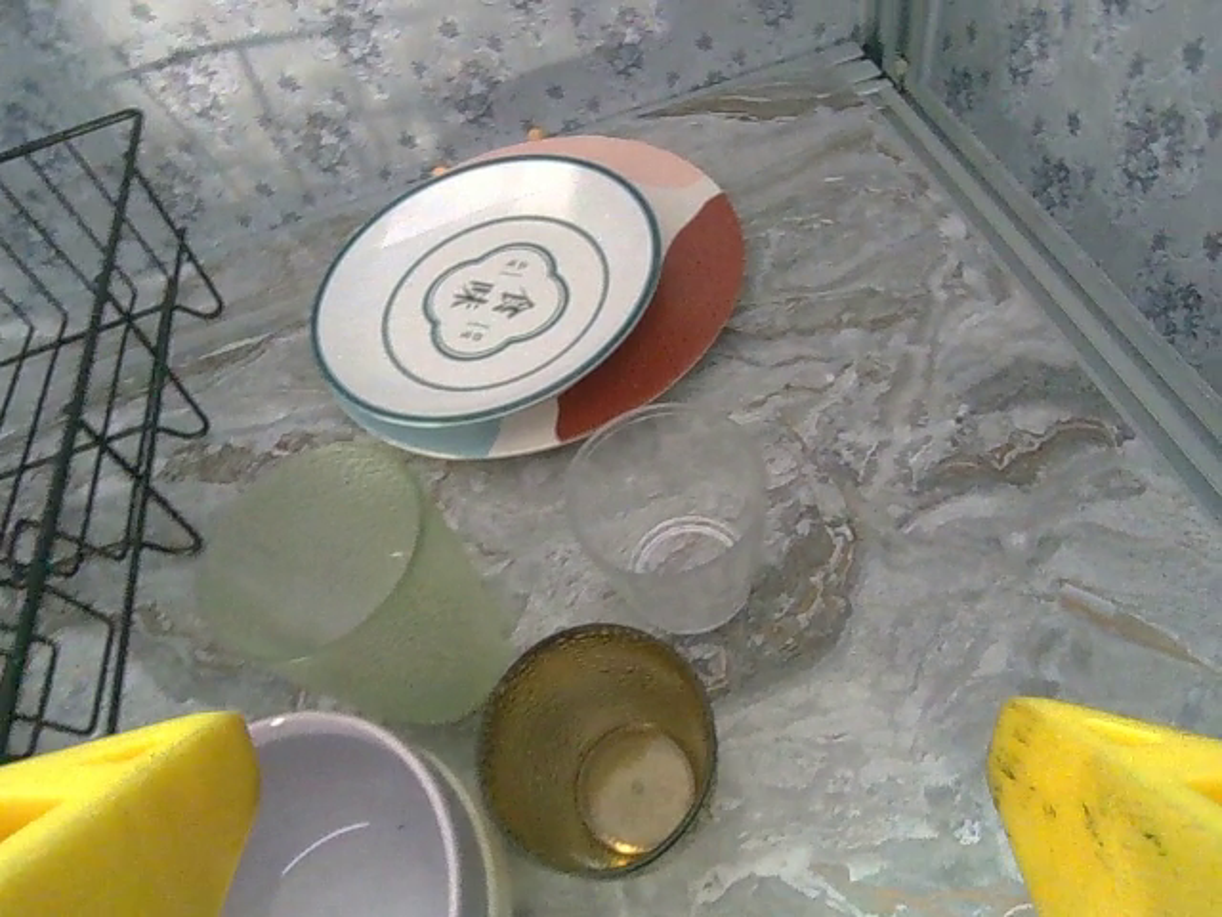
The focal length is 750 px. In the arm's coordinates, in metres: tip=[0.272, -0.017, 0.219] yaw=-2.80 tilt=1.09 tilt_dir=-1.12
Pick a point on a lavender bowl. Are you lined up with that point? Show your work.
Lavender bowl: at (354, 831)
Going straight down, the gripper lands at: (747, 905)
Error right in the picture ≈ -0.135 m
Error up in the picture ≈ 0.024 m
Picture right, in the arm's axes = (cos(yaw), sin(yaw)) = (cos(-2.80), sin(-2.80)) = (-0.942, -0.335)
Picture up, in the arm's axes = (-sin(yaw), cos(yaw)) = (0.335, -0.942)
Move = error right * picture right + error up * picture up = -0.135 * (-0.942, -0.335) + 0.024 * (0.335, -0.942) = (0.135, 0.023) m
New position = tip + move = (0.272, -0.017) + (0.135, 0.023) = (0.407, 0.006) m
Length of the move = sqrt(0.135^2 + 0.023^2) = 0.137 m
Lined up (within 0.02 m)? 0.137 >= 0.02, so no
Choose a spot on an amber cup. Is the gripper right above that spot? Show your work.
Amber cup: at (596, 746)
Going straight down, the gripper lands at: (747, 905)
Error right in the picture ≈ -0.052 m
Error up in the picture ≈ 0.057 m
Picture right, in the arm's axes = (cos(yaw), sin(yaw)) = (cos(-2.80), sin(-2.80)) = (-0.942, -0.335)
Picture up, in the arm's axes = (-sin(yaw), cos(yaw)) = (0.335, -0.942)
Move = error right * picture right + error up * picture up = -0.052 * (-0.942, -0.335) + 0.057 * (0.335, -0.942) = (0.068, -0.036) m
New position = tip + move = (0.272, -0.017) + (0.068, -0.036) = (0.340, -0.053) m
Length of the move = sqrt(0.068^2 + (-0.036)^2) = 0.077 m
Lined up (within 0.02 m)? 0.077 >= 0.02, so no
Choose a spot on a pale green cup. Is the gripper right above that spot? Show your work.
Pale green cup: at (344, 574)
Going straight down, the gripper lands at: (747, 905)
Error right in the picture ≈ -0.107 m
Error up in the picture ≈ 0.082 m
Picture right, in the arm's axes = (cos(yaw), sin(yaw)) = (cos(-2.80), sin(-2.80)) = (-0.942, -0.335)
Picture up, in the arm's axes = (-sin(yaw), cos(yaw)) = (0.335, -0.942)
Move = error right * picture right + error up * picture up = -0.107 * (-0.942, -0.335) + 0.082 * (0.335, -0.942) = (0.128, -0.041) m
New position = tip + move = (0.272, -0.017) + (0.128, -0.041) = (0.400, -0.058) m
Length of the move = sqrt(0.128^2 + (-0.041)^2) = 0.134 m
Lined up (within 0.02 m)? 0.134 >= 0.02, so no
